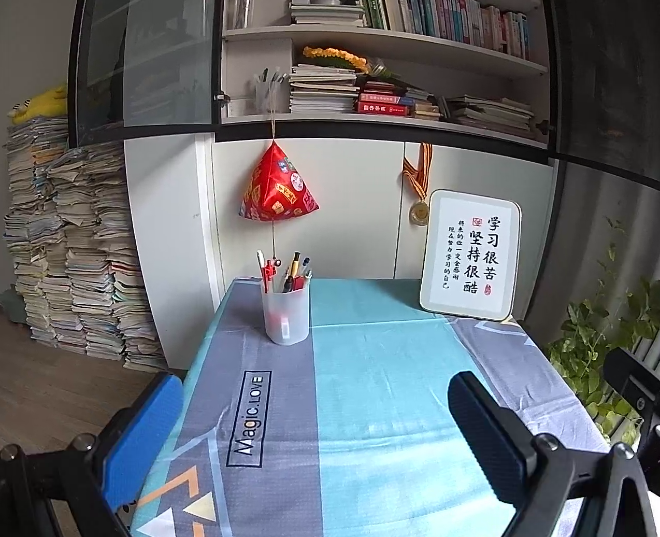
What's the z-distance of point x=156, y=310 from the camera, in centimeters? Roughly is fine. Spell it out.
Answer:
Ninety-two centimetres.
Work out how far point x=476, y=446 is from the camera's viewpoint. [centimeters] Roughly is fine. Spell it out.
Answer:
Eight centimetres.
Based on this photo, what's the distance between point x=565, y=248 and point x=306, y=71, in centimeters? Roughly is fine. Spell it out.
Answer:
Ninety-nine centimetres.
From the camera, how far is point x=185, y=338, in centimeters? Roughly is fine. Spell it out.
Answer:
Ninety-six centimetres.
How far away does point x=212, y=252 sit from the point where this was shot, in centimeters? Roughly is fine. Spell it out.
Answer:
Eighty-nine centimetres.
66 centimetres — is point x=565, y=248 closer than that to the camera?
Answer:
No.
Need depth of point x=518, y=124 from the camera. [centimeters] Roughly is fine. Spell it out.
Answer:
Eighty-seven centimetres.
